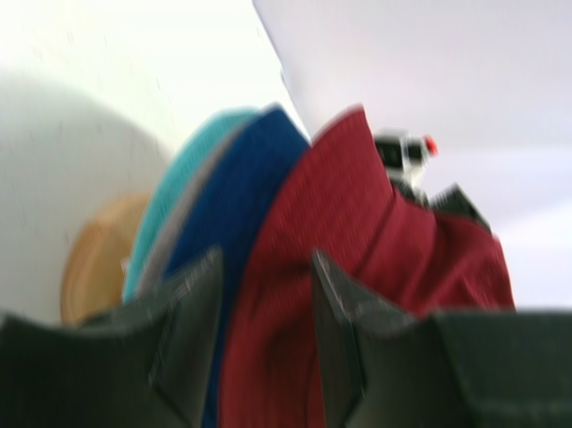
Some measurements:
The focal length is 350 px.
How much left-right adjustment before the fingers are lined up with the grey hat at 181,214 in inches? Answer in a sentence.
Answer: Seen from the wrist camera, the grey hat at 181,214 is offset from the fingertips by 1.4 in left.
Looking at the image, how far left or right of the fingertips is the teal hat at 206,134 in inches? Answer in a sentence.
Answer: Laterally, the teal hat at 206,134 lies away from the gripper tips by 1.2 in left.
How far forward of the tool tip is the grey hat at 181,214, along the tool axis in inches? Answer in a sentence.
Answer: The forward distance from the fingertips along the gripper's pointing direction to the grey hat at 181,214 is 0.5 in.
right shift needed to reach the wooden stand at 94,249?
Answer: no
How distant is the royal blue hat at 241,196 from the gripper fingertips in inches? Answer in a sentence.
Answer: The straight-line distance between the gripper tips and the royal blue hat at 241,196 is 1.2 in.
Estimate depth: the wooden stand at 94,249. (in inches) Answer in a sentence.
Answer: Seen from the camera, the wooden stand at 94,249 lies at a depth of 9.8 in.
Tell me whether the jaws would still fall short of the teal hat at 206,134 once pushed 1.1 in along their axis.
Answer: yes
